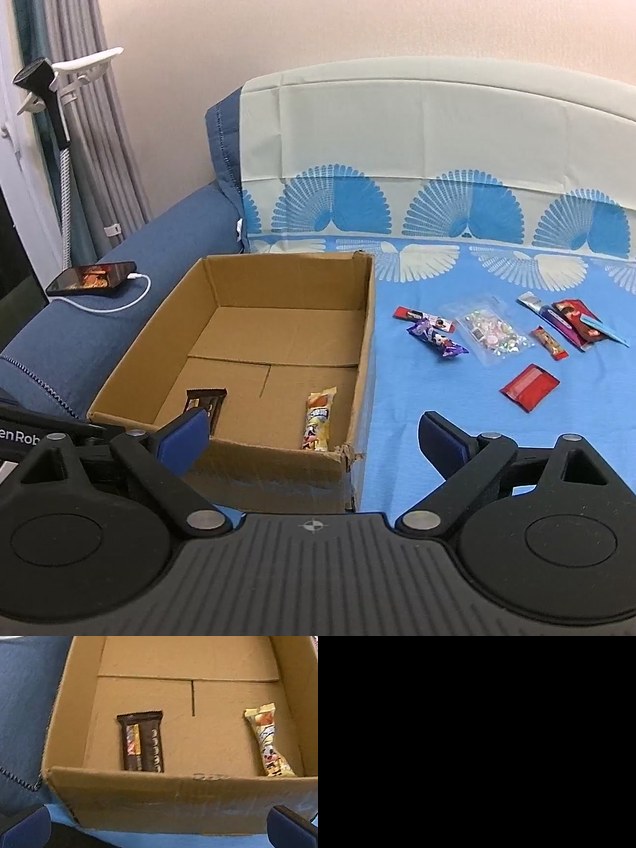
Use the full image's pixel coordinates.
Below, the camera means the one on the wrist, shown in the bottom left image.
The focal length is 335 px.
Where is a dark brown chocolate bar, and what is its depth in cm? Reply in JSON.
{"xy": [141, 743], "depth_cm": 37.3}
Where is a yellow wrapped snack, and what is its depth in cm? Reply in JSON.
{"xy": [269, 740], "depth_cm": 35.7}
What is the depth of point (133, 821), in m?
0.333
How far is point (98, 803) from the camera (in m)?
0.308
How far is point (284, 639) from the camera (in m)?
0.436
